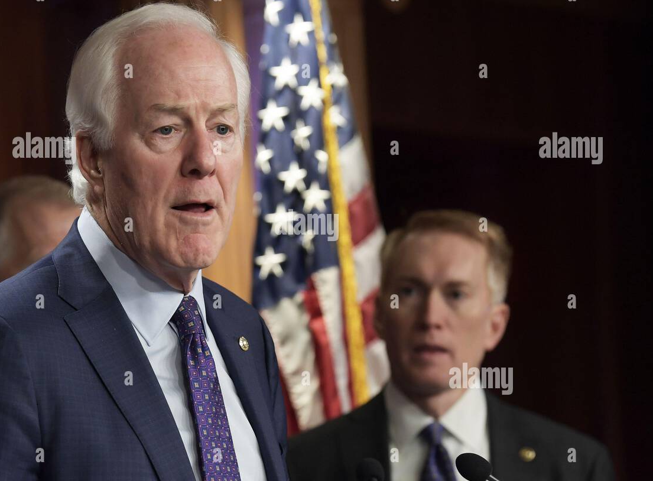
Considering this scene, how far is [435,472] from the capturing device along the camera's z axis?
315cm

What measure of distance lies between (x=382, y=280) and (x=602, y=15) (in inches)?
73.9

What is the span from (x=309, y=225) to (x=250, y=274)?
1.03 ft

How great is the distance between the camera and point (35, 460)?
1645 mm

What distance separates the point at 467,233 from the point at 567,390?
1395 millimetres

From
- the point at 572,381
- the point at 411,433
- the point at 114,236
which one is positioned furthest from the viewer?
the point at 572,381

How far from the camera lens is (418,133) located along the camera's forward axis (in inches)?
179

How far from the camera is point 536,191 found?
4.47m

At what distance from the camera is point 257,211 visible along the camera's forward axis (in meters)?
3.66

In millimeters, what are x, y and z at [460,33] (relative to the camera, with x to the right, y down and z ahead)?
(649, -1006, 4552)

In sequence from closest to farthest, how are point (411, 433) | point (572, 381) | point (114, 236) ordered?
point (114, 236) < point (411, 433) < point (572, 381)

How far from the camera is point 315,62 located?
12.4 ft

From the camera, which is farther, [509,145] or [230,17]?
[509,145]

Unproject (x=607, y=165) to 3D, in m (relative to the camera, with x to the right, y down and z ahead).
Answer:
(1.37, -0.37, 4.58)

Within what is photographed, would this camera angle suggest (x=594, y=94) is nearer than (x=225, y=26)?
No

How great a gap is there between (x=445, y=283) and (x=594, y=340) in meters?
1.40

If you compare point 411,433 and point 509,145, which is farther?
point 509,145

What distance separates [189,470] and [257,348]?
0.45 m

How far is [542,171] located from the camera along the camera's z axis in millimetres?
4513

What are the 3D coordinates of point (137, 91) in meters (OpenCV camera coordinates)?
(-0.40, -0.31, 1.96)

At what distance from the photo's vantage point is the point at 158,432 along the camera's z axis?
1.75m

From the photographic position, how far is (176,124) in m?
2.00

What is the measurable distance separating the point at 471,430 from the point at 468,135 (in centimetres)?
180
